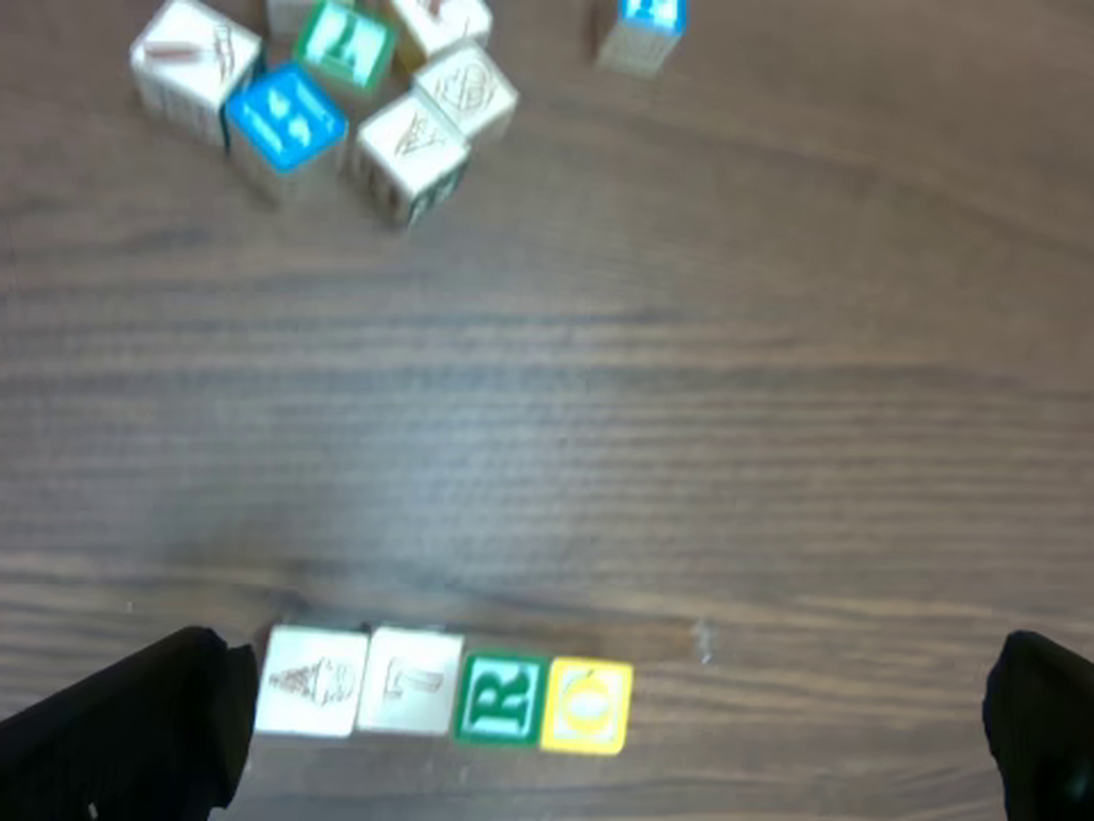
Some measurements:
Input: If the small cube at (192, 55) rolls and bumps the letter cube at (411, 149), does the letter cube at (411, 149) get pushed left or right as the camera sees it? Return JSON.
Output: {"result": "right"}
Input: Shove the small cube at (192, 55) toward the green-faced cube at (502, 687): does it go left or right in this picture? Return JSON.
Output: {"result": "right"}
